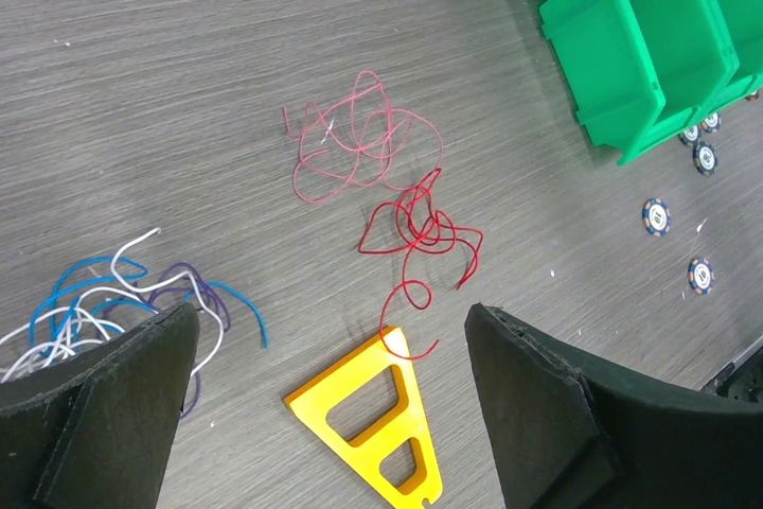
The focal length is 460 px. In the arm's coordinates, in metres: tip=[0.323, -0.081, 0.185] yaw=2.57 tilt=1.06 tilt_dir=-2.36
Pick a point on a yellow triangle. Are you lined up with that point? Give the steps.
Yellow triangle: pixel (402, 426)
Spot straight below the gripper: (248, 317)
Error right in the picture ≈ 0.109 m
Error up in the picture ≈ -0.077 m
Picture right, in the arm's axes = (cos(yaw), sin(yaw)) = (cos(2.57), sin(2.57)) = (-0.841, 0.541)
Picture up, in the arm's axes = (-sin(yaw), cos(yaw)) = (-0.541, -0.841)
Move = error right × picture right + error up × picture up = 0.109 × (-0.841, 0.541) + (-0.077) × (-0.541, -0.841) = (-0.050, 0.124) m
Target = tip + move = (0.323, -0.081) + (-0.050, 0.124) = (0.273, 0.043) m
Length of the move = √((-0.050)² + 0.124²) = 0.134 m
Lined up (within 0.02 m)? 0.134 ≥ 0.02, so no
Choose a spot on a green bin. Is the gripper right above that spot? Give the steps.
Green bin: pixel (645, 74)
Spot straight below the gripper: (248, 317)
Error right in the picture ≈ 0.307 m
Error up in the picture ≈ 0.200 m
Picture right, in the arm's axes = (cos(yaw), sin(yaw)) = (cos(2.57), sin(2.57)) = (-0.841, 0.541)
Picture up, in the arm's axes = (-sin(yaw), cos(yaw)) = (-0.541, -0.841)
Move = error right × picture right + error up × picture up = 0.307 × (-0.841, 0.541) + 0.200 × (-0.541, -0.841) = (-0.366, -0.002) m
Target = tip + move = (0.323, -0.081) + (-0.366, -0.002) = (-0.043, -0.083) m
Length of the move = √((-0.366)² + (-0.002)²) = 0.366 m
Lined up (within 0.02 m)? 0.366 ≥ 0.02, so no
